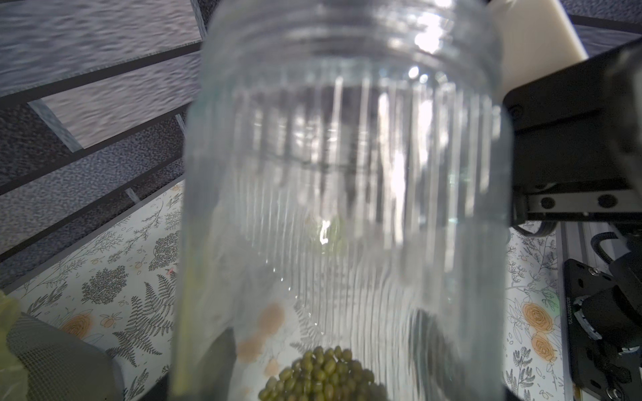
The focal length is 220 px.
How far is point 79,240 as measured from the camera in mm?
415

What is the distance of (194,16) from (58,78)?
0.800ft

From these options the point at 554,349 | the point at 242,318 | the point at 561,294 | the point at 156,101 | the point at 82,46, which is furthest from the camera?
the point at 156,101

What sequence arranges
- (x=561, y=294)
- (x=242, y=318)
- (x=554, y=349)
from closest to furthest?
(x=242, y=318), (x=554, y=349), (x=561, y=294)

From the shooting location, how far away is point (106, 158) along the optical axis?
0.410 metres

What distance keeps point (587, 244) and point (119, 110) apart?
894 mm

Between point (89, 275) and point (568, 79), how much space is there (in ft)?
1.875

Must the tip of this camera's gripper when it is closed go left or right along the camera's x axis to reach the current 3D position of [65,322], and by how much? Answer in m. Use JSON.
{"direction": "left", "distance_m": 0.362}

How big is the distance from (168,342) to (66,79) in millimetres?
388

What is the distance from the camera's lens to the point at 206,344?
15.9 cm

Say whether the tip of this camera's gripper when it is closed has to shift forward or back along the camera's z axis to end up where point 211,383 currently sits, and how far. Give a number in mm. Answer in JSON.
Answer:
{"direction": "back", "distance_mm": 23}

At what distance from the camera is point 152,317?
321 mm

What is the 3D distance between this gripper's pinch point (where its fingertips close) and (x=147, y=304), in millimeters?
364

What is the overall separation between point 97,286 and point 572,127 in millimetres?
548

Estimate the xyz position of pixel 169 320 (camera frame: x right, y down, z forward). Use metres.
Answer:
(-0.220, 0.162, 0.320)

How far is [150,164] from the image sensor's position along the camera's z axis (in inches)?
18.71

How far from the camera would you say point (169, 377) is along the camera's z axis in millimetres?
74

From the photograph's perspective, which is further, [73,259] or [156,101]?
[156,101]

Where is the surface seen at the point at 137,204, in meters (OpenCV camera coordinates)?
(-0.393, 0.011, 0.472)

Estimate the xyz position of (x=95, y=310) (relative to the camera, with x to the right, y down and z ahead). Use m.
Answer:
(-0.331, 0.151, 0.325)

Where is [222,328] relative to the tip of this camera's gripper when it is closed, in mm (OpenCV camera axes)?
(-79, 44, 80)

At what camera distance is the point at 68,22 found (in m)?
0.315

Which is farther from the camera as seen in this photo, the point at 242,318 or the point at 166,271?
the point at 166,271

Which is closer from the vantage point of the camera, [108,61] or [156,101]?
[108,61]

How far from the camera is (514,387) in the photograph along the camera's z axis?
28.3 centimetres

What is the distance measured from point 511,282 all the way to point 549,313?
5.7 cm

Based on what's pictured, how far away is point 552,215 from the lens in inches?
4.87
